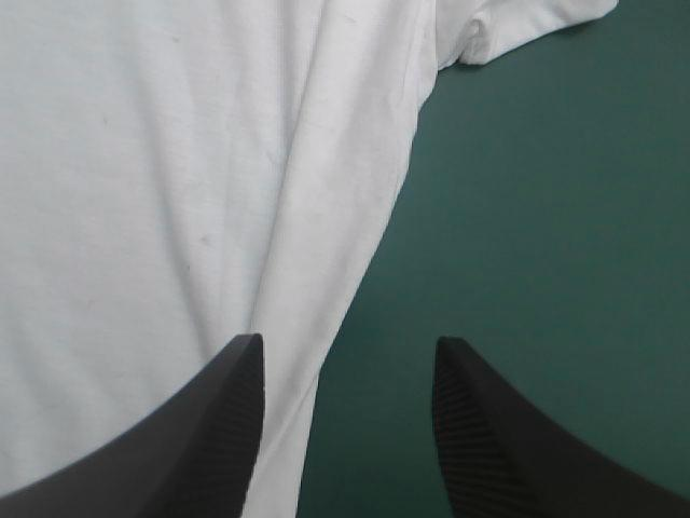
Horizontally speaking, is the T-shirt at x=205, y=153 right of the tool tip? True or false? False.
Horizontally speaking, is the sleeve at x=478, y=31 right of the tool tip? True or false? True.
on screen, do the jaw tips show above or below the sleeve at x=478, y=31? In the shot, the jaw tips are below the sleeve at x=478, y=31.
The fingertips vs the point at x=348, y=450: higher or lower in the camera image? The fingertips are higher in the camera image.
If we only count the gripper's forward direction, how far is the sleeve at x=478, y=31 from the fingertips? Something like 7.0 inches.
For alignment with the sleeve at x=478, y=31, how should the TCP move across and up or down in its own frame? Move the gripper 2.5 inches right and 2.9 inches up.
